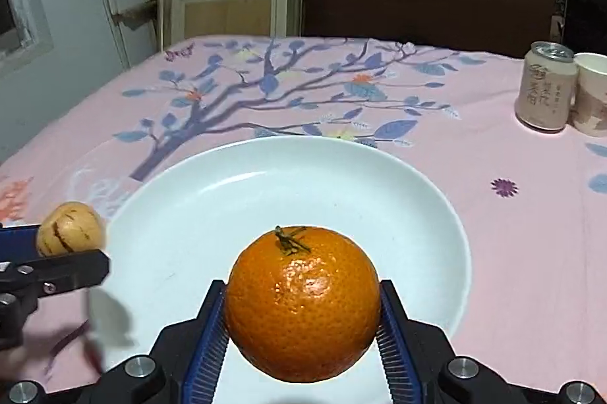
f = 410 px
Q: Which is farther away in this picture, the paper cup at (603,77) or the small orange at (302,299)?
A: paper cup
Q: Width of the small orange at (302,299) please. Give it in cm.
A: 4.1
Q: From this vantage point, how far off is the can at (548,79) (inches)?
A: 14.4
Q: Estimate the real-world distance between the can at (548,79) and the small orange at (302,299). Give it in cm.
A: 40.2
